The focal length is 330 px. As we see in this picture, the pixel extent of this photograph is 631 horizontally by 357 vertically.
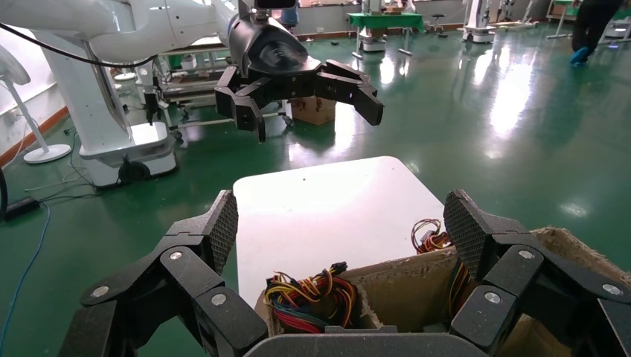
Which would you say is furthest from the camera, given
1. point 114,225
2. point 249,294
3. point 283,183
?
point 114,225

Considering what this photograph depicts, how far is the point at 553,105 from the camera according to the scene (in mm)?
3382

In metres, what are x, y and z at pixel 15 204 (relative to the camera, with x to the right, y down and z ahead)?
(-2.095, 0.157, 2.227)

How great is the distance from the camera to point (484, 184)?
2.247m

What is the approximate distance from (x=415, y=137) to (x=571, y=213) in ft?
4.221

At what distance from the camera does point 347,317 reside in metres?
0.370

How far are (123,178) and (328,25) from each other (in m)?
5.282

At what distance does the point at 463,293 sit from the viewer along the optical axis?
421mm

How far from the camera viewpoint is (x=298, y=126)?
3.276 m

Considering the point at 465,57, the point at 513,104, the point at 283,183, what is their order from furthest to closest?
1. the point at 465,57
2. the point at 513,104
3. the point at 283,183

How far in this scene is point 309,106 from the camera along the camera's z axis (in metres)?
3.245

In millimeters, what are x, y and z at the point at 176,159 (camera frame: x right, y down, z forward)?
(-1225, -197, 2813)

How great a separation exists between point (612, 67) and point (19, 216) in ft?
21.886

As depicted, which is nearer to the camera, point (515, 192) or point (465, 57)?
point (515, 192)

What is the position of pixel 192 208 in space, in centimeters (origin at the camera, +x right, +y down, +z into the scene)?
(-85.8, 18.1, 221.9)

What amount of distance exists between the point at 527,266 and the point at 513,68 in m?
5.426

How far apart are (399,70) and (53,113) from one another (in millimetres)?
4429

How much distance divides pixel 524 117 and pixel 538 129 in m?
0.284

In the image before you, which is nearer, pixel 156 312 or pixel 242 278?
pixel 156 312

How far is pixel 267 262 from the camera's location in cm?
77.6

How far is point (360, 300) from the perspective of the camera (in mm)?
374

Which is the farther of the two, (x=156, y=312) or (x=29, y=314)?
(x=29, y=314)

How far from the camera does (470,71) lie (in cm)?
448.6
